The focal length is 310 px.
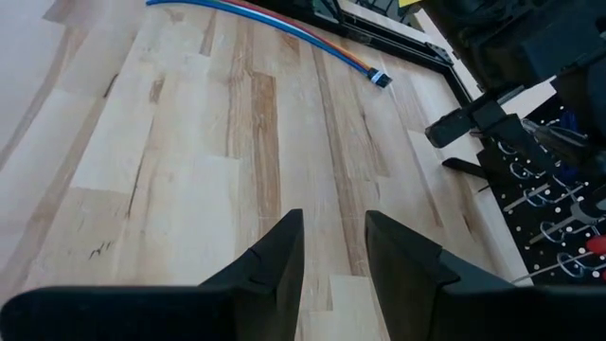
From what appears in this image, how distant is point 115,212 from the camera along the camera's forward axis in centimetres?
24.3

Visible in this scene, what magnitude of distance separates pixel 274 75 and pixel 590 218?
0.400 meters

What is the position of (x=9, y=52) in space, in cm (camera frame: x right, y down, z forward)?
(-28.1, -11.4, 28.8)

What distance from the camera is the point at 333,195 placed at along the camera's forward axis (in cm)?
34.6

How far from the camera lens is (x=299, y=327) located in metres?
0.248

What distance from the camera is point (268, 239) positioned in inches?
3.18

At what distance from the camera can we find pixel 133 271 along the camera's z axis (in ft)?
0.735

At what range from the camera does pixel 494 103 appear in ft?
0.842

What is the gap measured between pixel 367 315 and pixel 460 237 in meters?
0.187

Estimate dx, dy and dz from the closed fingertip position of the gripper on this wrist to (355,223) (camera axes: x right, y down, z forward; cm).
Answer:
(4.2, 3.6, 22.7)

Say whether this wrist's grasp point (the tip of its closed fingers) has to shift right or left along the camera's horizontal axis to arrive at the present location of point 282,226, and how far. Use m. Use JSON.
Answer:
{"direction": "left", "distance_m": 0.018}

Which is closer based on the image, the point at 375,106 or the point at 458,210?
the point at 458,210

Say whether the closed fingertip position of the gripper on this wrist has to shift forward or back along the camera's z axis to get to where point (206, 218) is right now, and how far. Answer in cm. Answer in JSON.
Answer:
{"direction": "forward", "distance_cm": 16.2}

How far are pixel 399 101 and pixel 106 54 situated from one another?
0.431m

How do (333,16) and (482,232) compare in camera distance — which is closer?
(482,232)

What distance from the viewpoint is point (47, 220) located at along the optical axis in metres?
0.221

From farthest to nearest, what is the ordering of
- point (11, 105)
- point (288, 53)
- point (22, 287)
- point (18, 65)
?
1. point (288, 53)
2. point (18, 65)
3. point (11, 105)
4. point (22, 287)

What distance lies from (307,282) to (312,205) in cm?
8.3

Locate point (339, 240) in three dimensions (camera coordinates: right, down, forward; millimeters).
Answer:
(33, 68, 314)

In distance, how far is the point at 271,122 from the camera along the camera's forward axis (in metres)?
0.375

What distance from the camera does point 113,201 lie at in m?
0.247

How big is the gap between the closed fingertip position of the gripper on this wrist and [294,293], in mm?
32

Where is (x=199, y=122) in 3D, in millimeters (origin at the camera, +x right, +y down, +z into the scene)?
(-116, -54, 330)

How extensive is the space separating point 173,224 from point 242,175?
0.083 metres

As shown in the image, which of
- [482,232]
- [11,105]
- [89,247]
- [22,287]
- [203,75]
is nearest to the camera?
[22,287]

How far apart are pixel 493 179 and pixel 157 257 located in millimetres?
435

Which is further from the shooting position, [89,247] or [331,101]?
[331,101]
